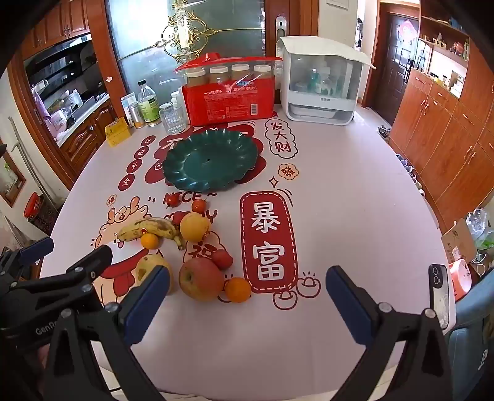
**Give the 3D coordinates of the red-yellow apple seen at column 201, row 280 relative to the camera origin, in centimetres, with the axis convention x right, y down, z forward.**
[-6.4, 9.4, 24.3]

**In centimetres, what is the displacement from the camera's optical center to the banana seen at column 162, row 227? Use the axes x right, y down, z forward.**
[-15.9, 2.9, 32.4]

